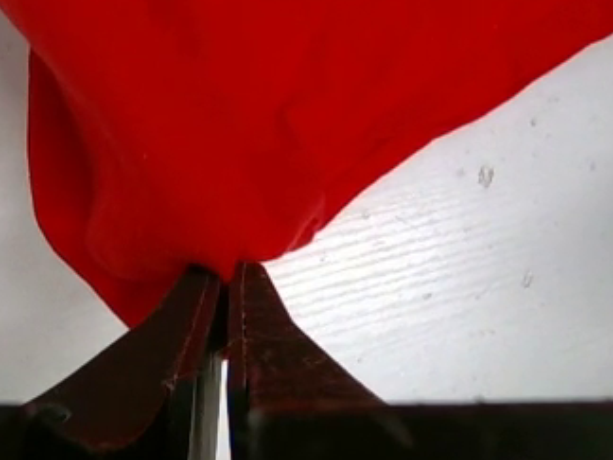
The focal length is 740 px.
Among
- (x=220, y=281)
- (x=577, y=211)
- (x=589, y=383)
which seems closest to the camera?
(x=220, y=281)

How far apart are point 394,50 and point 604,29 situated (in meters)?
0.08

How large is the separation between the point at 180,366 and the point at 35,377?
16.2 cm

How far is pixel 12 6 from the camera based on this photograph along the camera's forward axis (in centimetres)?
18.5

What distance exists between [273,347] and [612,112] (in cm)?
23.1

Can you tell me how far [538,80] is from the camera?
0.890 ft

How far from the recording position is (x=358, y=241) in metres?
0.26

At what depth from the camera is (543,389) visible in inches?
12.03

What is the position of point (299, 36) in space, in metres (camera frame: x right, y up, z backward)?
(-0.002, 0.060, -0.229)

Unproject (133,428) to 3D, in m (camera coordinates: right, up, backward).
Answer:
(-0.016, -0.018, -0.068)

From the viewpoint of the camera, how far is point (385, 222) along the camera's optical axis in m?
0.26

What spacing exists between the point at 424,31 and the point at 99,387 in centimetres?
19.1

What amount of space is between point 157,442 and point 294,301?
0.642 feet

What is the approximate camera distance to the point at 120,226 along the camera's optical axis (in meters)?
0.17

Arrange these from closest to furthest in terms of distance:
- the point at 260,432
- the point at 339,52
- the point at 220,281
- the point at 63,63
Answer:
the point at 260,432 → the point at 220,281 → the point at 63,63 → the point at 339,52

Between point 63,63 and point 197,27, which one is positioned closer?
point 63,63

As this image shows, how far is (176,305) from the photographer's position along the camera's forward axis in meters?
0.11

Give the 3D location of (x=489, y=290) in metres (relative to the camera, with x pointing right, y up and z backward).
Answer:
(0.068, -0.023, -0.285)

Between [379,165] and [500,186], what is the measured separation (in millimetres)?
53

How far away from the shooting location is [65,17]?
0.616 ft

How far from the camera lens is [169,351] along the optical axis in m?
0.10

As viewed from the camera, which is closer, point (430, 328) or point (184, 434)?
point (184, 434)

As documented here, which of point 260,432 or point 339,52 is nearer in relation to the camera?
point 260,432
